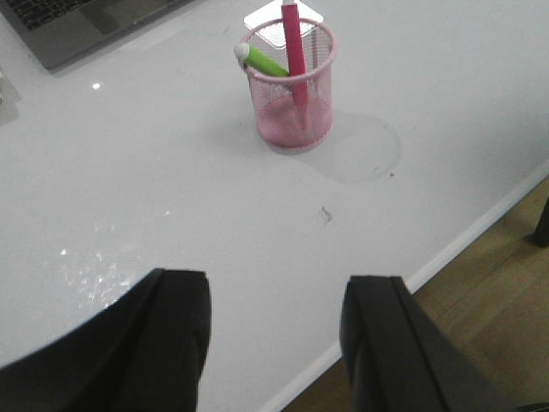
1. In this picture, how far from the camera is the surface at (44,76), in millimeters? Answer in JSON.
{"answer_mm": 600}
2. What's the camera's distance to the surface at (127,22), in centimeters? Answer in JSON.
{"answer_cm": 62.8}
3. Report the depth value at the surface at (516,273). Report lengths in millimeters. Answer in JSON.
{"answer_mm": 1178}
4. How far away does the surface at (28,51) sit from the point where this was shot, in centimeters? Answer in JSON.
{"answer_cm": 63.2}
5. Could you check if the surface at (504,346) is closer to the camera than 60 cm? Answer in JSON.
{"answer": false}
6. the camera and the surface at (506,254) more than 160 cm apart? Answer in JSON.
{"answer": false}
